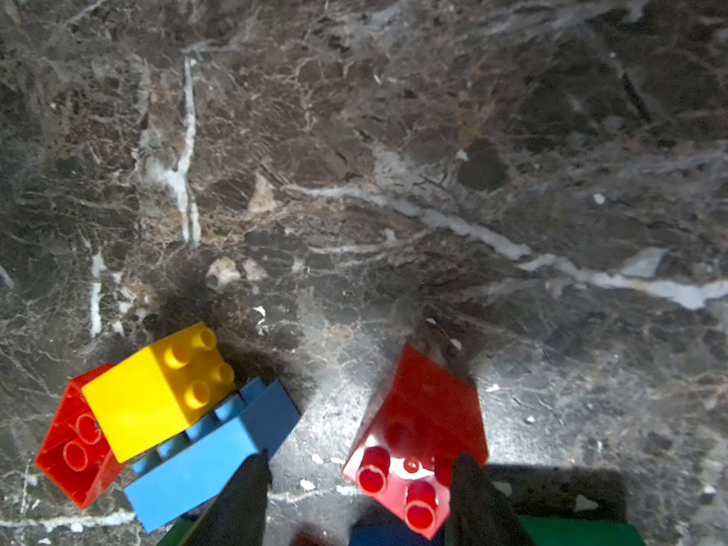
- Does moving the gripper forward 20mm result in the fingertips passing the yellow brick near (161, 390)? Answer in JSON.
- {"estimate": false}
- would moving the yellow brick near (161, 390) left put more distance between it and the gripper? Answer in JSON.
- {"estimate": true}
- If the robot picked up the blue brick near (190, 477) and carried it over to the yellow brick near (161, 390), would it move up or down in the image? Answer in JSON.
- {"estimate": "up"}
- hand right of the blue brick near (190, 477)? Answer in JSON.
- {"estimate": true}
